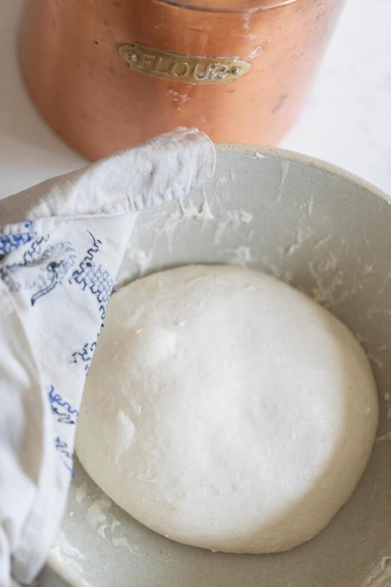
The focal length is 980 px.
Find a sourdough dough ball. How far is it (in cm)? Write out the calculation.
Pixel: (226, 409)
Edge pixels: (102, 336), (355, 484)
Apparent size = sqrt((355 - 102)^2 + (484 - 336)^2) = 293 px
Real size ≈ 21.0 cm
Depth = focal length * real size / apparent size = 980 * 21.0 / 293 = 70.2 cm
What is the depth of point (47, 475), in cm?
56.7
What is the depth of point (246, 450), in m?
0.687
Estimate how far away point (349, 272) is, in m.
0.753
